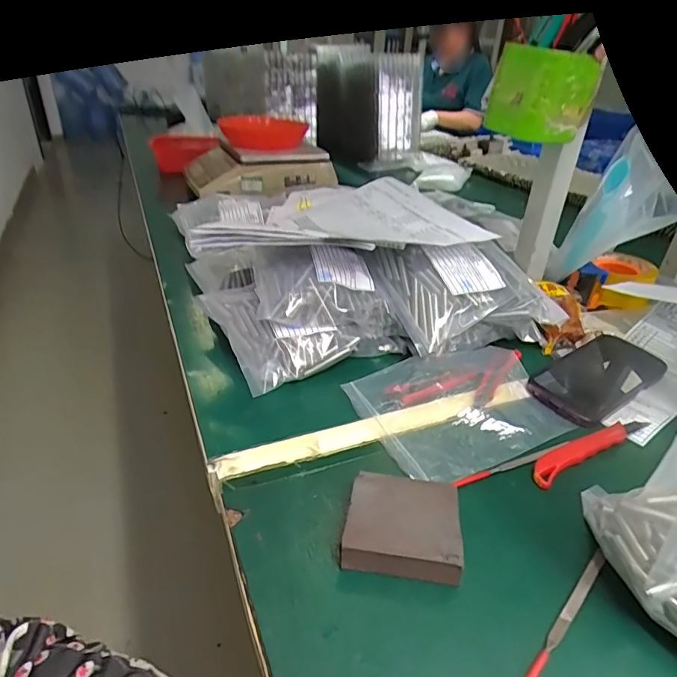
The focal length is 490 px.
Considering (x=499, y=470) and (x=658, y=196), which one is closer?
(x=499, y=470)

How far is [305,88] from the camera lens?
1.729 metres

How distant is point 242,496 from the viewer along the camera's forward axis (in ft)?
1.265

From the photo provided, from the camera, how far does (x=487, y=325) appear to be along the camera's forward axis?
1.950ft

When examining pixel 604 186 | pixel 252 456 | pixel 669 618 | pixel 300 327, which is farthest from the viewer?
pixel 604 186

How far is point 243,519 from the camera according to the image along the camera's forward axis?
370 mm

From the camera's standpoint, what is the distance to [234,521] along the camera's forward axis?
1.223 ft

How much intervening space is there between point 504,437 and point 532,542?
111 mm

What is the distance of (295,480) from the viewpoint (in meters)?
0.404

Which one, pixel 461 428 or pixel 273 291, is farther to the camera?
pixel 273 291

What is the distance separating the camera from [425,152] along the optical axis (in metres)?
1.871

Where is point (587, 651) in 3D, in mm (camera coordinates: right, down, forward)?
(153, 192, 300)

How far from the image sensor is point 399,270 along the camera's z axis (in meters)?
0.584

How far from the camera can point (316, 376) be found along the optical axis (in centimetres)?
54.1

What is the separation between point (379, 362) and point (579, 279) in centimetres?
34.6

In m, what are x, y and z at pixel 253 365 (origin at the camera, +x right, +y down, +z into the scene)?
(-0.091, 0.028, 0.522)

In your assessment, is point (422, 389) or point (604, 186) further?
point (604, 186)

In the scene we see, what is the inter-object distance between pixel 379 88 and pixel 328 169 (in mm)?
673

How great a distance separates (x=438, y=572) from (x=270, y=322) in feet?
0.941

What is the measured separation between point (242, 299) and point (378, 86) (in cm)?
142.5

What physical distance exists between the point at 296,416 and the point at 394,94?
148.4cm

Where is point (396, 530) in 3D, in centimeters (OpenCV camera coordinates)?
(4.0, 13.5, 34.1)

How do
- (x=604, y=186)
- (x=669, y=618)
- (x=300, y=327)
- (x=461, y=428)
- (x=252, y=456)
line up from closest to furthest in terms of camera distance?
(x=669, y=618) < (x=252, y=456) < (x=461, y=428) < (x=300, y=327) < (x=604, y=186)
